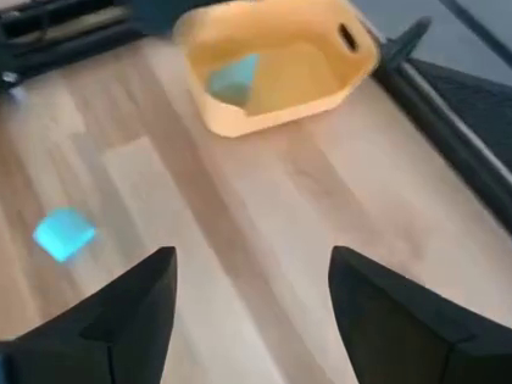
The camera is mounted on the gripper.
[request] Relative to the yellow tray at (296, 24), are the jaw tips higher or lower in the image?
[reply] lower
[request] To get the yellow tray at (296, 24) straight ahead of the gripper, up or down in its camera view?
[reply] up
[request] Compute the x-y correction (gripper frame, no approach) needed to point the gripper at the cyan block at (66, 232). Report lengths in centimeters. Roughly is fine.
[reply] left by 12 cm, down by 7 cm
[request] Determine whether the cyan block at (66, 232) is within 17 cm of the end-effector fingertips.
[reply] no
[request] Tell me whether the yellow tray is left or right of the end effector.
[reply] right
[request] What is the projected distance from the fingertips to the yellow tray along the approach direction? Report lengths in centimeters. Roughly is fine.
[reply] 31 cm
